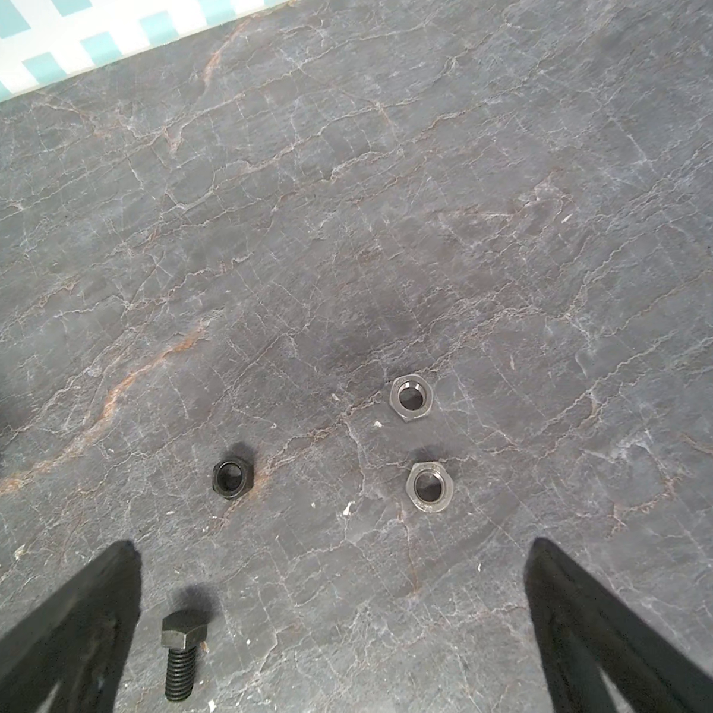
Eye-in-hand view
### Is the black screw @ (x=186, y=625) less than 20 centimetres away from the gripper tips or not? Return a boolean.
true

